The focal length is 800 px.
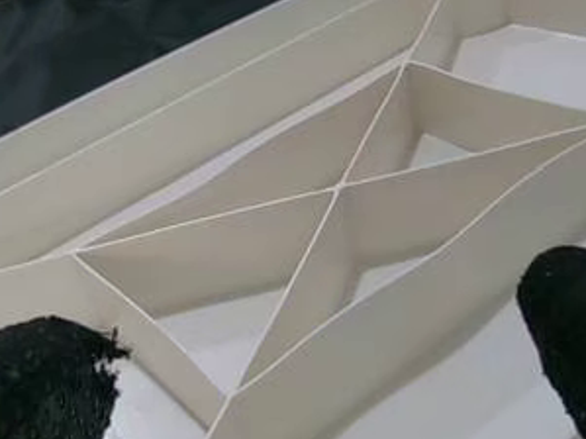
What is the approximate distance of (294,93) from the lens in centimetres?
40.4

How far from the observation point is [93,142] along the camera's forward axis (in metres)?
0.385

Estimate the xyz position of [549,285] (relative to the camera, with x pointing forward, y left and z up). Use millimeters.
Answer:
(101, -32, -8)

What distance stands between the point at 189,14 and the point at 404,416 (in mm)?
405

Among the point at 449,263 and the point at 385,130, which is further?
the point at 385,130

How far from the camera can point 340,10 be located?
45.0cm

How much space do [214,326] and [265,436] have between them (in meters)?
0.069

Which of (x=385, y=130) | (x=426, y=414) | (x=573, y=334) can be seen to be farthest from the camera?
(x=385, y=130)

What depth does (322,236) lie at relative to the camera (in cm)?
26.2

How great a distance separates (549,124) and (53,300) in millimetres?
192

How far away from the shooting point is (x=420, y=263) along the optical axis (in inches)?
9.46

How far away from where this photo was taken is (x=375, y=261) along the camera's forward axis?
0.915ft

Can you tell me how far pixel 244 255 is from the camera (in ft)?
0.926

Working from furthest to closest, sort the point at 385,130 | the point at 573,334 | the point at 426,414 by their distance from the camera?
1. the point at 385,130
2. the point at 426,414
3. the point at 573,334

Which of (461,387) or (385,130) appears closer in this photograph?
(461,387)

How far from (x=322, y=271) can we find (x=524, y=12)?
228 millimetres

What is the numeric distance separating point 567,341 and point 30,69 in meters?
0.526

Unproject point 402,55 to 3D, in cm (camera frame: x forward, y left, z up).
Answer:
(42.1, -5.6, 8.3)

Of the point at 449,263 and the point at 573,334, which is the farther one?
the point at 449,263

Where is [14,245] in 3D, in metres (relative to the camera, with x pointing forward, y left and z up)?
(0.340, 0.117, -0.012)

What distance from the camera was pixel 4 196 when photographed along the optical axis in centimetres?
33.9

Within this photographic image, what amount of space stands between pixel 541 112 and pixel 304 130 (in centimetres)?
9.4

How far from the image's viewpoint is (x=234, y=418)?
21.2cm
